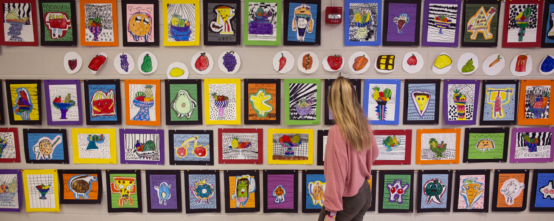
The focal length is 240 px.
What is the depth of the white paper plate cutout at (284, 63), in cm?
194.8
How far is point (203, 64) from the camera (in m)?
1.95
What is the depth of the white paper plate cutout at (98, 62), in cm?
195.7
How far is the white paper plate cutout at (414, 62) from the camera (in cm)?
196.1
